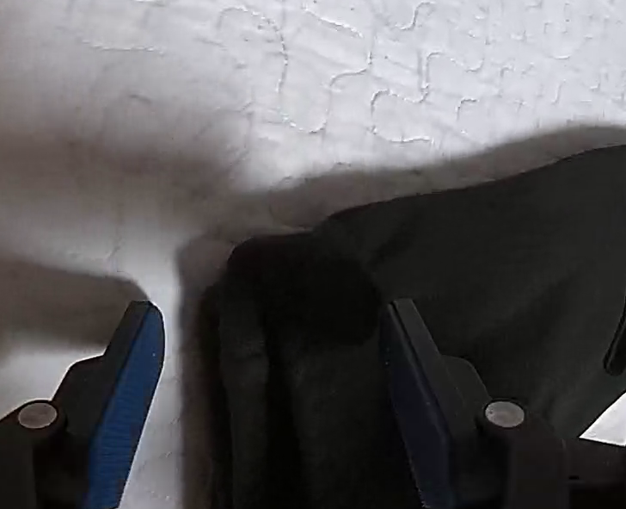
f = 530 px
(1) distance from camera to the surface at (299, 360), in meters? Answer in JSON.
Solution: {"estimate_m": 0.136}
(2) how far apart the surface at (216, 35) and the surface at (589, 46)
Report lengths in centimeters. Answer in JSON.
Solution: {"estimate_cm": 20.5}
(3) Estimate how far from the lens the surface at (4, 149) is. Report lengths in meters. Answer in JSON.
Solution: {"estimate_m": 0.107}
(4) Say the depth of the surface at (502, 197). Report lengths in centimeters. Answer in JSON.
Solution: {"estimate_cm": 17.7}
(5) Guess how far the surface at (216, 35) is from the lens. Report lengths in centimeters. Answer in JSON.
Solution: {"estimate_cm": 13.2}
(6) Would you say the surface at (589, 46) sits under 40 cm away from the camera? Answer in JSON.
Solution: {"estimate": true}
